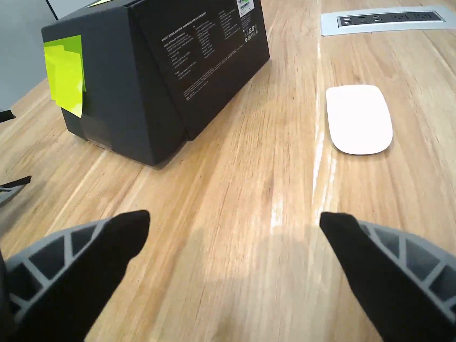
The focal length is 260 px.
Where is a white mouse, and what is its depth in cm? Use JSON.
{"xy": [360, 125], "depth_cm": 24.4}
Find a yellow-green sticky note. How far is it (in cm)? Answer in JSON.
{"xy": [62, 53], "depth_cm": 30.0}
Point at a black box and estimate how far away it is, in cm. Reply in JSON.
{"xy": [170, 49], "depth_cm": 25.1}
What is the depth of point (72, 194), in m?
0.290
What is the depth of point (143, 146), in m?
0.265
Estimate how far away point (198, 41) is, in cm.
27.9
